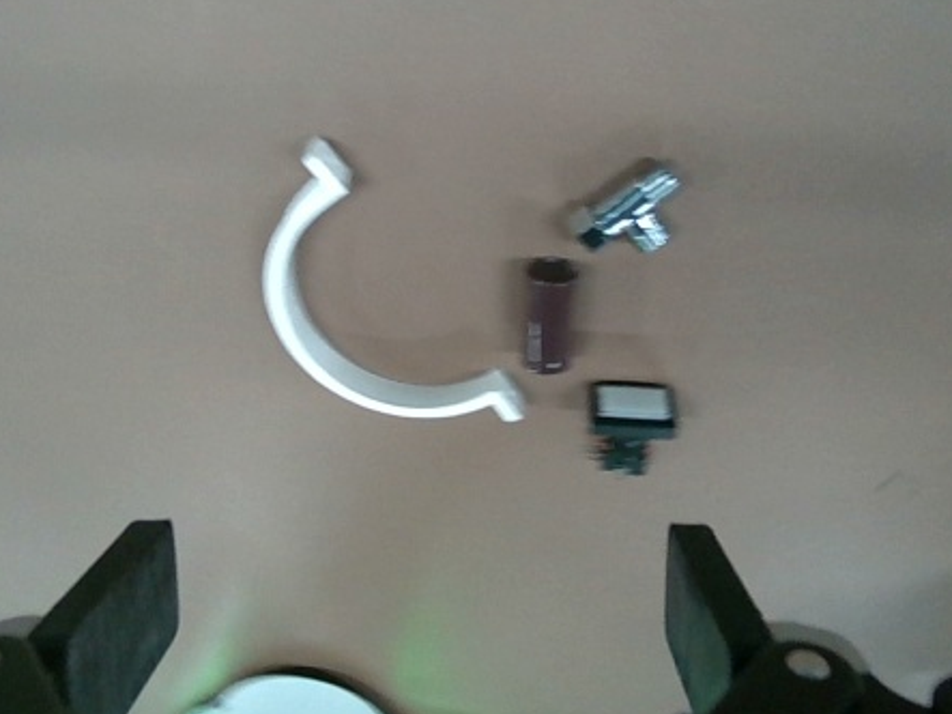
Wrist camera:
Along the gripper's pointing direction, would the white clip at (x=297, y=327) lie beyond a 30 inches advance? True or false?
False.
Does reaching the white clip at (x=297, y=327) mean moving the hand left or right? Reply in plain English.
With respect to the fingers, the white clip at (x=297, y=327) is located on the left.
